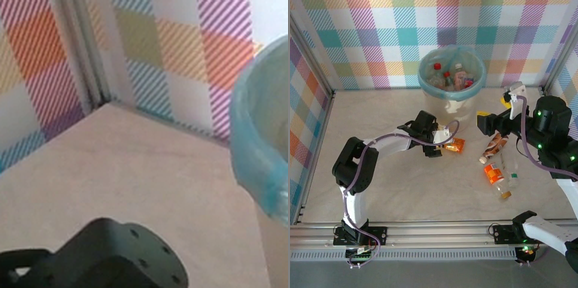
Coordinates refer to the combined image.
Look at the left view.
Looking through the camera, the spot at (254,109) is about 16.3 inches away.
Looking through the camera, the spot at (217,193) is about 30.9 inches away.
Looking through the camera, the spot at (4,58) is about 37.3 inches away.
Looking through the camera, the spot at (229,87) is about 33.1 inches away.
